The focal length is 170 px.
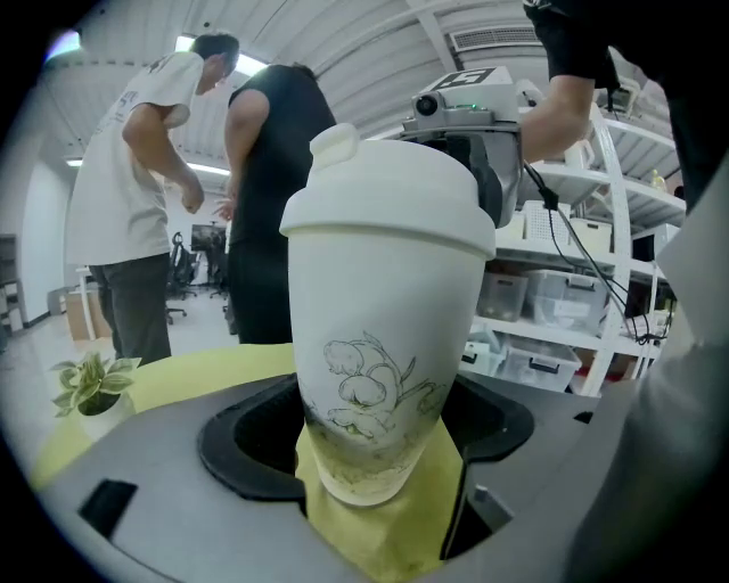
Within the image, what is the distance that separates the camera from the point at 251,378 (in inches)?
7.47

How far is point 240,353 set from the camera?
0.780 feet

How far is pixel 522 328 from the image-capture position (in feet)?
2.376

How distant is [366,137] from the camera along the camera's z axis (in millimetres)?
1922

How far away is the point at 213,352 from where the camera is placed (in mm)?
217

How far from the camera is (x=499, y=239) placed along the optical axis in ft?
2.480

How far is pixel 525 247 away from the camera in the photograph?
2.227 ft

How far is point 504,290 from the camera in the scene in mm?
767
